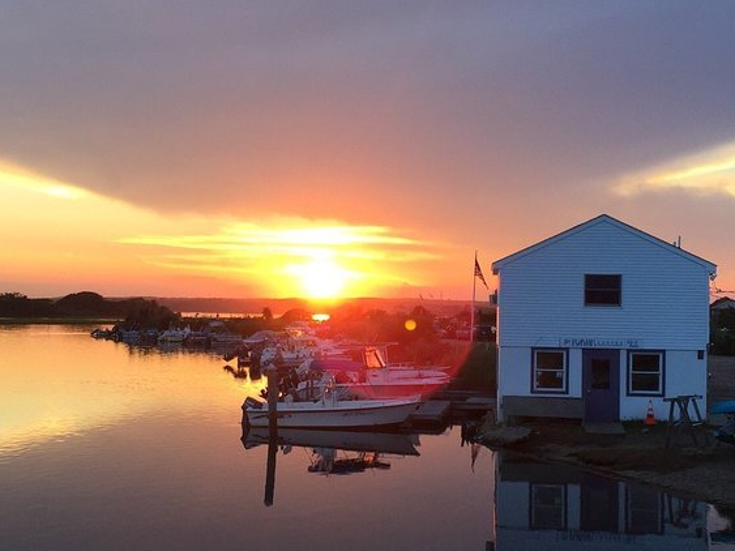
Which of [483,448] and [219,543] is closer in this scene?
[219,543]

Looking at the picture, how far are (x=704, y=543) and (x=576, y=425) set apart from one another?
1500 centimetres

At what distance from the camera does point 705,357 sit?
113ft

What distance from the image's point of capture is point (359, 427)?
43.3m

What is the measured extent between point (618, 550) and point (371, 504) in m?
8.61

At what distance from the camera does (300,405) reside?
43884 mm

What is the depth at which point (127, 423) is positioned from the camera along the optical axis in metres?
47.2

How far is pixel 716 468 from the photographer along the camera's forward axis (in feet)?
90.5

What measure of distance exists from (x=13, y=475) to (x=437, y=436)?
18.3 metres

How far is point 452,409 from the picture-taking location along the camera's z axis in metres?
46.1

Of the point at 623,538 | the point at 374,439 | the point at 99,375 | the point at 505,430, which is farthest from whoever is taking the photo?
the point at 99,375

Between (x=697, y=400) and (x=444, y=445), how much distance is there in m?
10.5

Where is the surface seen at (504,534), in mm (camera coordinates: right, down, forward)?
(3470, 6573, 22218)

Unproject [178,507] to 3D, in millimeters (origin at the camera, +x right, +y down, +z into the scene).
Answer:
(-5736, 7046, 26704)

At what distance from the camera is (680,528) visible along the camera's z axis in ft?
72.2

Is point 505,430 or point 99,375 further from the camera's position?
point 99,375

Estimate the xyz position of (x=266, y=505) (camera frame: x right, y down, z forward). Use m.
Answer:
(-3.06, 7.04, 26.83)

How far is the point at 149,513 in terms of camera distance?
84.3 feet

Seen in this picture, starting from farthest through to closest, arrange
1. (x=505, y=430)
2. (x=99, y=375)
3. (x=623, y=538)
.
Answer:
(x=99, y=375), (x=505, y=430), (x=623, y=538)

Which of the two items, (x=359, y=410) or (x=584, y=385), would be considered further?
(x=359, y=410)

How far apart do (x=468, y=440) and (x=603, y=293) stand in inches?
346

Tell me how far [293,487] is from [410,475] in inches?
170

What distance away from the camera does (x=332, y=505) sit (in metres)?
26.8
